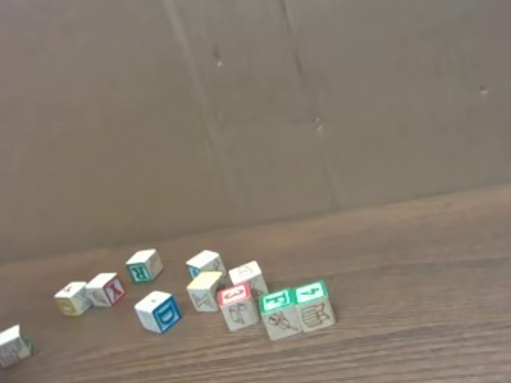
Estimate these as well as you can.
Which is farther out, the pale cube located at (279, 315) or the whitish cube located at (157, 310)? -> whitish cube
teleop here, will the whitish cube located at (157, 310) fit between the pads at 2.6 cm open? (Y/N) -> N
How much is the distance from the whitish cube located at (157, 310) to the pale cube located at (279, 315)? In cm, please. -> 14.3
